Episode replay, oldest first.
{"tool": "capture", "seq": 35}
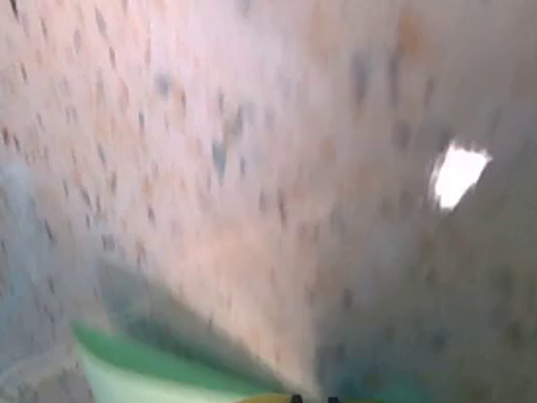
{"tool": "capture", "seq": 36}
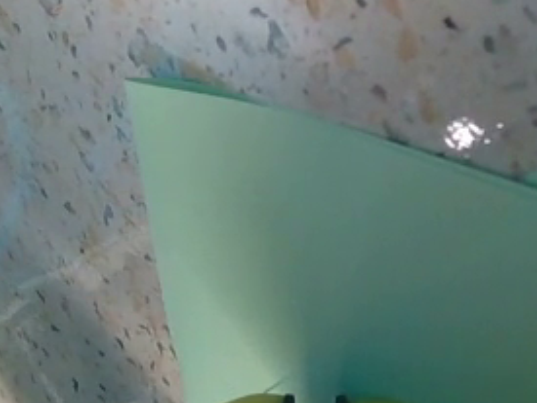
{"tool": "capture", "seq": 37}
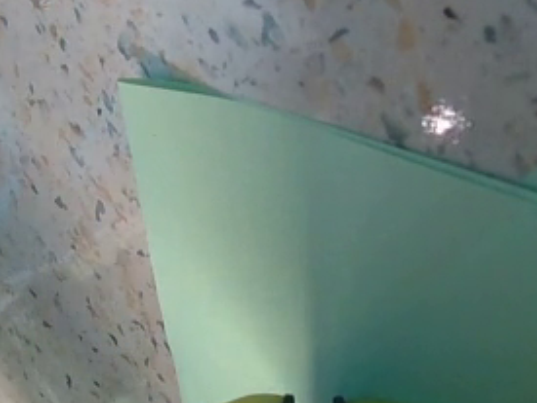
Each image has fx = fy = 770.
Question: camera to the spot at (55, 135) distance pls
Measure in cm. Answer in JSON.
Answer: {"result_cm": 12.3}

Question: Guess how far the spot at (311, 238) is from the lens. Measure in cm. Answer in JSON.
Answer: {"result_cm": 8.5}

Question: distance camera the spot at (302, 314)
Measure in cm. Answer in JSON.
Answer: {"result_cm": 9.2}

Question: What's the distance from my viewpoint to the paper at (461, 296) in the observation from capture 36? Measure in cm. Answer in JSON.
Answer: {"result_cm": 7.2}

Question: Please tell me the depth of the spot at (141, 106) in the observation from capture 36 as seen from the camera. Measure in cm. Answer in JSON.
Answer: {"result_cm": 10.2}

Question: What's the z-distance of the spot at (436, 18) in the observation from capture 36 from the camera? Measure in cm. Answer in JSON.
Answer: {"result_cm": 6.2}

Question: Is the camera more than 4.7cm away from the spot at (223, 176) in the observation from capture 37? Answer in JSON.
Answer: {"result": true}

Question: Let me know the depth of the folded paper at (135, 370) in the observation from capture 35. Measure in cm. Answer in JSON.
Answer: {"result_cm": 13.1}

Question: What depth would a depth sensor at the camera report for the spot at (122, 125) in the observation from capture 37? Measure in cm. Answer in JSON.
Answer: {"result_cm": 10.6}

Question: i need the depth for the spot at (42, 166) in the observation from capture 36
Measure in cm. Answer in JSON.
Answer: {"result_cm": 13.7}

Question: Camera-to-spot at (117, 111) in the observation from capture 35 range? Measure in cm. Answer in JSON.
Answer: {"result_cm": 10.7}

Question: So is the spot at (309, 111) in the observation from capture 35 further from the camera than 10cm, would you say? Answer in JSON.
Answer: {"result": false}

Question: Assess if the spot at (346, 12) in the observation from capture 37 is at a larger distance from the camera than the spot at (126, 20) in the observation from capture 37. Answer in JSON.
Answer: {"result": false}

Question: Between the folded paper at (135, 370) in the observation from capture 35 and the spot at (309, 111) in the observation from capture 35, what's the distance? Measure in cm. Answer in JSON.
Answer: {"result_cm": 7.0}

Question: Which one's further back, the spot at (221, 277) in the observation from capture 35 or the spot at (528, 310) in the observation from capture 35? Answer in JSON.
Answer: {"result": "spot at (221, 277) in the observation from capture 35"}

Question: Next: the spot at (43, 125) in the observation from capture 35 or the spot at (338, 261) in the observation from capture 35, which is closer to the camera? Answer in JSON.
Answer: {"result": "spot at (338, 261) in the observation from capture 35"}

